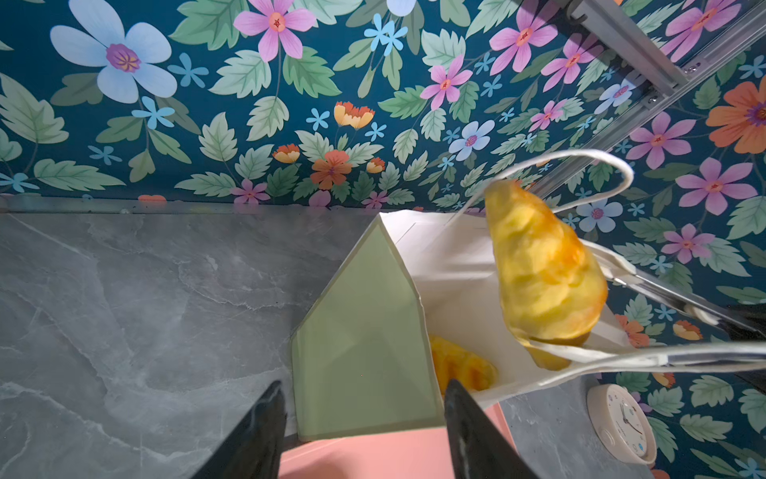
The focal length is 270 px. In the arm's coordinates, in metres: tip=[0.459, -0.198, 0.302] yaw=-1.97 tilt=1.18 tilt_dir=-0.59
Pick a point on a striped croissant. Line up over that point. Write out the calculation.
Striped croissant: at (543, 274)
Spot straight below the gripper: (256, 448)
Gap right in the image ≈ 0.103 m
Gap up in the image ≈ 0.061 m
Image right, in the arm's axes = (cos(yaw), sin(yaw)) = (cos(-1.97), sin(-1.97)) = (-0.389, -0.921)
Image up, in the arm's axes = (-sin(yaw), cos(yaw)) = (0.921, -0.389)
Move = gap right × image right + gap up × image up = 0.103 × (-0.389, -0.921) + 0.061 × (0.921, -0.389) = (0.016, -0.119) m
Goal = tip + move = (0.459, -0.198) + (0.016, -0.119) = (0.475, -0.317) m
Distance to move = √(0.016² + (-0.119)²) = 0.120 m
Lined up before moving (within 0.02 m)? 0.120 ≥ 0.02, so no
